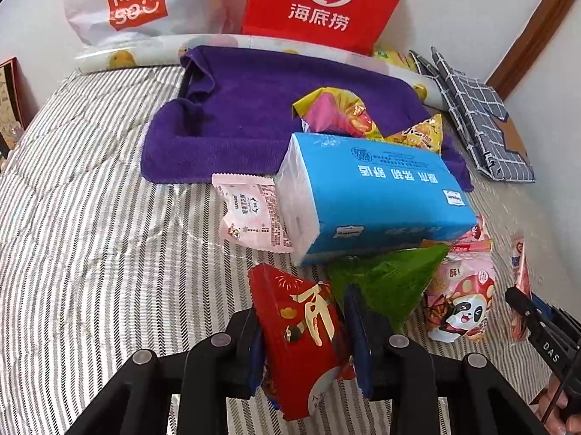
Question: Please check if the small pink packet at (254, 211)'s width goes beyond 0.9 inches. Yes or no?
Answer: Yes.

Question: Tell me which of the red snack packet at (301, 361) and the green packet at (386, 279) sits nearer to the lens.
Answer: The red snack packet.

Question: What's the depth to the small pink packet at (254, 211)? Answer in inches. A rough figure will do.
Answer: 7 inches.

